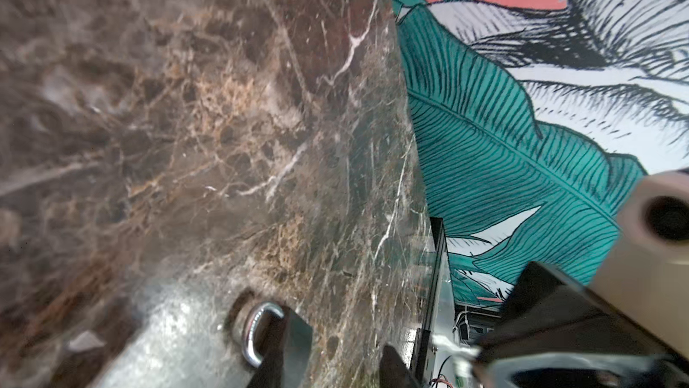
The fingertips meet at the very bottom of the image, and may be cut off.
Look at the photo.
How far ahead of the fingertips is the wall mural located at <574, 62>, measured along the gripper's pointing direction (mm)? 310
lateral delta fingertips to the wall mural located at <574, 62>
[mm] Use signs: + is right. 300
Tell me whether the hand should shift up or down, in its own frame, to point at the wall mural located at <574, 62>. up
